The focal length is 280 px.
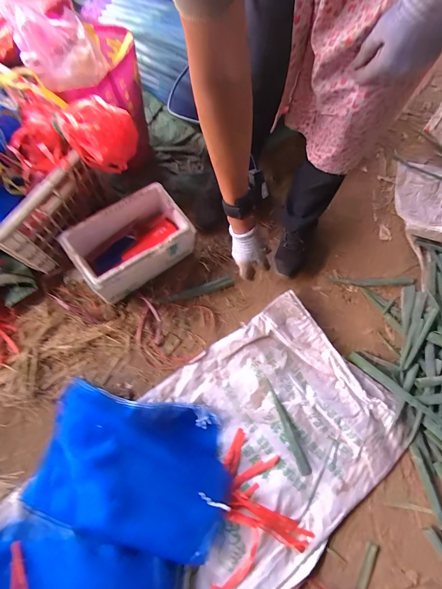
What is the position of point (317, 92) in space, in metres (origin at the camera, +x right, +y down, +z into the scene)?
(0.161, -0.338, 0.469)

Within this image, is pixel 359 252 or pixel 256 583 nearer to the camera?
pixel 256 583

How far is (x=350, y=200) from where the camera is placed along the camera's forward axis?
952mm

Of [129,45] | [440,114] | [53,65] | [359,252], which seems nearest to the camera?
[53,65]

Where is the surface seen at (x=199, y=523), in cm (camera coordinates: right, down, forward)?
(-4.8, 51.3, 62.9)

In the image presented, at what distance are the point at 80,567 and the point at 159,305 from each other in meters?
0.616

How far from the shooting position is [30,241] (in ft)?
2.101

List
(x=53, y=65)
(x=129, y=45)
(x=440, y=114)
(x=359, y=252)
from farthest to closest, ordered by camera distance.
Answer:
1. (x=440, y=114)
2. (x=359, y=252)
3. (x=129, y=45)
4. (x=53, y=65)

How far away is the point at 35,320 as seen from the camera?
2.547 feet

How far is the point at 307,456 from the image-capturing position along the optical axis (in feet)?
2.396

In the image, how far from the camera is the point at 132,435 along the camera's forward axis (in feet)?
2.220

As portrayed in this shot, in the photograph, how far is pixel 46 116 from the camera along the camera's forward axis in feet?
1.906

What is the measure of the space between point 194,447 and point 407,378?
1.958ft

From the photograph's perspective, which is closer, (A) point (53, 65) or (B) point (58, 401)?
(A) point (53, 65)

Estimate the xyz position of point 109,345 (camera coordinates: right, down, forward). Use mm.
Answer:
(-314, 145, 789)

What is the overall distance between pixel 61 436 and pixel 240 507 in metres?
0.465

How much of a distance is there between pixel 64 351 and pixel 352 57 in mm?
875

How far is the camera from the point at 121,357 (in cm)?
79.0

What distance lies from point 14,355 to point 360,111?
0.945 meters

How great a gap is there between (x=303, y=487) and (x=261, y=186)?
72.3 cm

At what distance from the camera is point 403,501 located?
0.716m

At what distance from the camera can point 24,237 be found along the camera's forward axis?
24.22 inches

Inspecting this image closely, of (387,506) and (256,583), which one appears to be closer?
(256,583)
